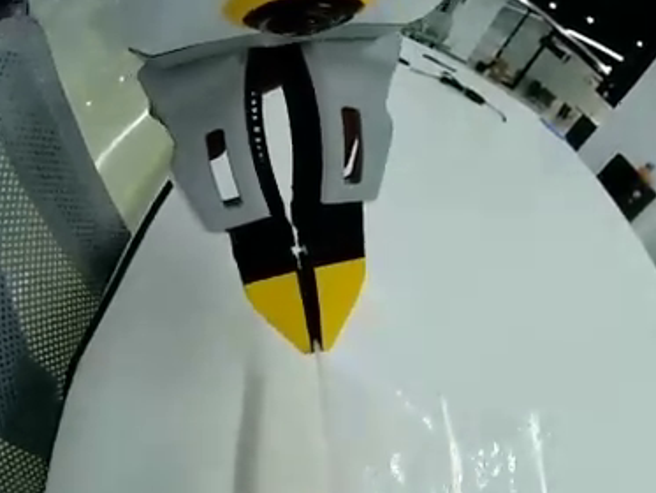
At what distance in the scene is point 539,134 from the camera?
1071 mm

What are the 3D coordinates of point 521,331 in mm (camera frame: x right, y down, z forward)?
(181, 73, 307)

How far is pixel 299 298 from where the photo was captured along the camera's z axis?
14.6 centimetres

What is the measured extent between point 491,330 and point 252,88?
268 mm

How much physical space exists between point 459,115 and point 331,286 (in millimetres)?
700

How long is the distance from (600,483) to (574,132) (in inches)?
110.07

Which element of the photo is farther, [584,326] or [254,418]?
[584,326]

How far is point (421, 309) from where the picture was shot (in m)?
0.273

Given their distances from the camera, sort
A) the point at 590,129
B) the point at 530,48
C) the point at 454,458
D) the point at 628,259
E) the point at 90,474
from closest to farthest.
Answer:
the point at 90,474, the point at 454,458, the point at 628,259, the point at 590,129, the point at 530,48

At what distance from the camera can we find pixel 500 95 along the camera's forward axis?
4.107 feet

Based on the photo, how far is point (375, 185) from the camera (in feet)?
0.432

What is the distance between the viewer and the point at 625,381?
339 millimetres

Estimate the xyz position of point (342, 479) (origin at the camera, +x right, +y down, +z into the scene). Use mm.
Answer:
(7, 119, 165)

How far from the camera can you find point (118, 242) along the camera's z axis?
23.4 cm

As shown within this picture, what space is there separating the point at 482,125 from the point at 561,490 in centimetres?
73.1

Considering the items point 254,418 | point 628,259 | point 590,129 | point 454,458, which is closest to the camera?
point 254,418

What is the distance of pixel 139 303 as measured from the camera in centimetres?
19.4

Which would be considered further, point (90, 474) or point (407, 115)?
point (407, 115)

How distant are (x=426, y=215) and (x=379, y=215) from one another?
0.063 meters

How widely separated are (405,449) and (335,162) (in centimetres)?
16.4

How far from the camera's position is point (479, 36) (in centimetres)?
428.5

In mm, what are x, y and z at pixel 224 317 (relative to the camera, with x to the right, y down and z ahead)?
(-61, 40, 208)

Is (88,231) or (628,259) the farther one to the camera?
(628,259)
